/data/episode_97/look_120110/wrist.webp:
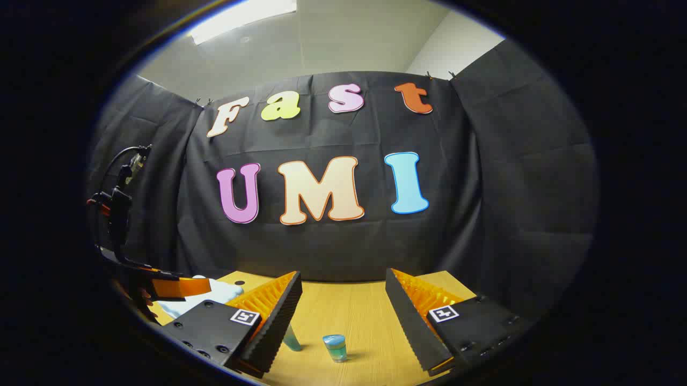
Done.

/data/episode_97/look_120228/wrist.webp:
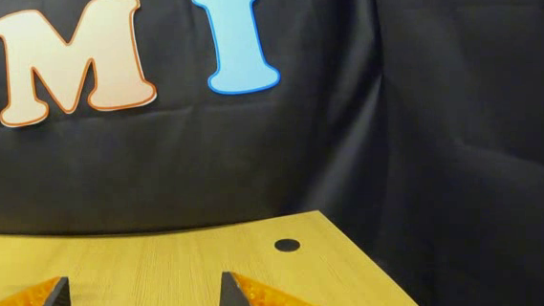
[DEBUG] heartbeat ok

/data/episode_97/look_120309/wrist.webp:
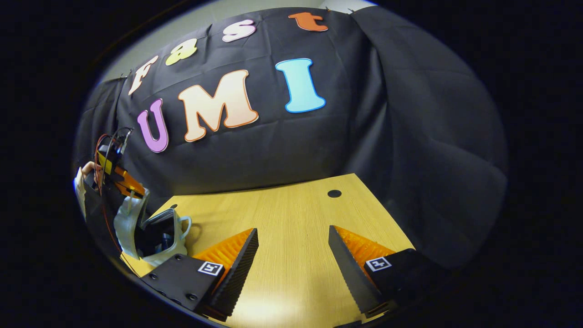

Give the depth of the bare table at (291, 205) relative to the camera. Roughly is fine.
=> about 526 mm
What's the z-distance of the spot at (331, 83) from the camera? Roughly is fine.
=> about 513 mm
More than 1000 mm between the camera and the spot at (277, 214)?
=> no
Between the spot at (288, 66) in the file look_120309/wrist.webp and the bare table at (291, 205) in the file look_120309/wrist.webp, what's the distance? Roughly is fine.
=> about 663 mm
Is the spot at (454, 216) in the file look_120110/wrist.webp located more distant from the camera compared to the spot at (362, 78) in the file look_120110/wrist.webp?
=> no
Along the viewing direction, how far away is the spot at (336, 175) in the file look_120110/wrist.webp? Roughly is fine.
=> about 721 mm
